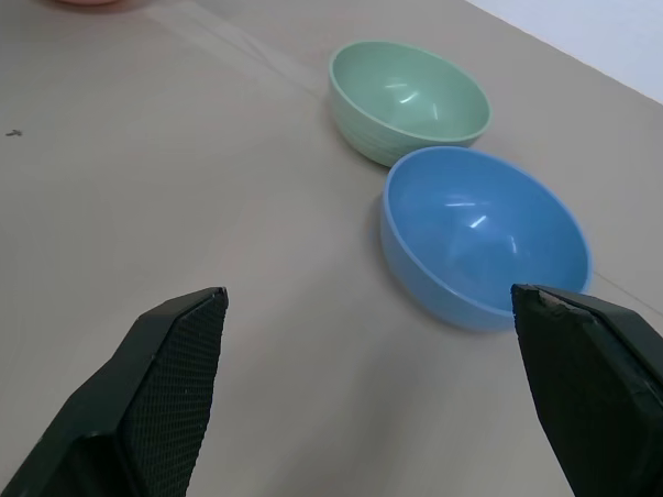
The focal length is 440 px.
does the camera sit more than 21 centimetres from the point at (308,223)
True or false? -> true
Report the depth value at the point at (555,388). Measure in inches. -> 3.1 inches
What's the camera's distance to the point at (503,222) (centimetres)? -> 29.8 centimetres
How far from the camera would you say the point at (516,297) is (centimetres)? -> 9.8 centimetres
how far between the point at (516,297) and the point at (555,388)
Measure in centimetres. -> 2.4 centimetres
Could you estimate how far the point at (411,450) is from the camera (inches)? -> 8.2 inches
